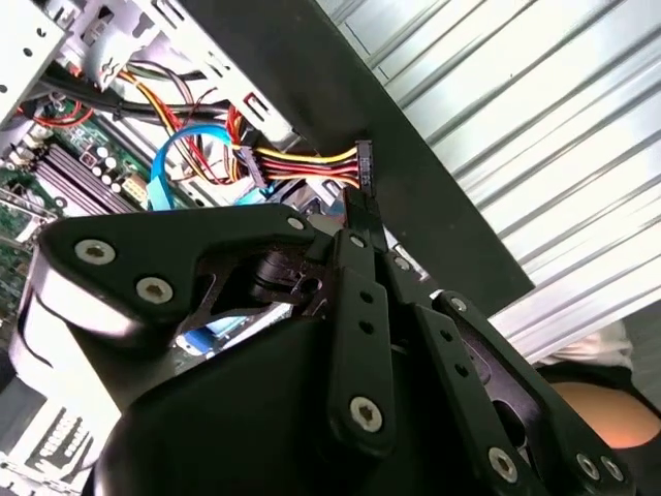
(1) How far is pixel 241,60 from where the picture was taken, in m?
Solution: Around 0.149 metres.
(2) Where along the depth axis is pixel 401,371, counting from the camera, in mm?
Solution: Around 89 millimetres.
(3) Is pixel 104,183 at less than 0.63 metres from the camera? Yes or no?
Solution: Yes.
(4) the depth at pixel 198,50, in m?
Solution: Around 0.150 metres.
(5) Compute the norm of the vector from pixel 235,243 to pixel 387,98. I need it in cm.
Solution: Around 9.2 centimetres.
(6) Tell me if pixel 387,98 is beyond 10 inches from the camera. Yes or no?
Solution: No.
